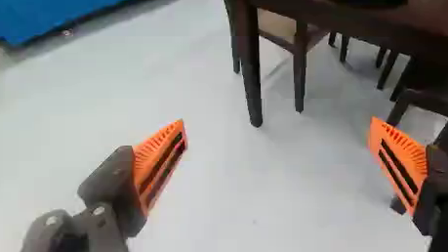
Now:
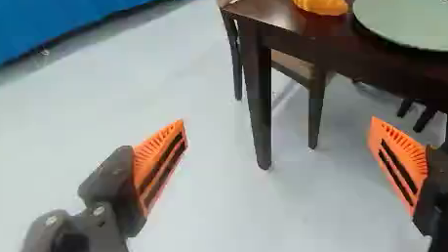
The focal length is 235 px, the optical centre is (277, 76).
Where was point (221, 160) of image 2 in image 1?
[219, 120]
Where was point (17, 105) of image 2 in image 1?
[42, 75]
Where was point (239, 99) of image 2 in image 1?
[237, 72]
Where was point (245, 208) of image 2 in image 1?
[238, 156]
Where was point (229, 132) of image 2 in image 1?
[228, 99]
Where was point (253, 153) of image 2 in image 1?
[246, 115]
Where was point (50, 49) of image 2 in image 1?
[70, 30]
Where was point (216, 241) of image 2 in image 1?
[213, 179]
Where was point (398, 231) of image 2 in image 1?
[367, 176]
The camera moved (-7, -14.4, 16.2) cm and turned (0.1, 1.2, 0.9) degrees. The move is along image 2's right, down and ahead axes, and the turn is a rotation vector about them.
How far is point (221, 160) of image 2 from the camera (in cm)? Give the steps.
Same point in image 1: (219, 120)
Lens distortion: small
With the camera's turn undone = (219, 120) rotated by (-0.1, -1.2, -0.9) degrees = (214, 122)
Parallax in y = 122 - 160 = -38 px
Pixels from centre = 122 - 76 = 46 px
Depth = (focal length · move down - pixels from centre · move ahead) / parallax = (235 · (-14.4) - 46 · 16.2) / (-38) = (-3384 - 745.2) / (-38) = -4129.2 / (-38) = 108.7 cm
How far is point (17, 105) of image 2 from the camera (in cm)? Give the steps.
Same point in image 1: (42, 75)
Lens distortion: too large to triangulate
Estimated depth ≈ 130.3 cm
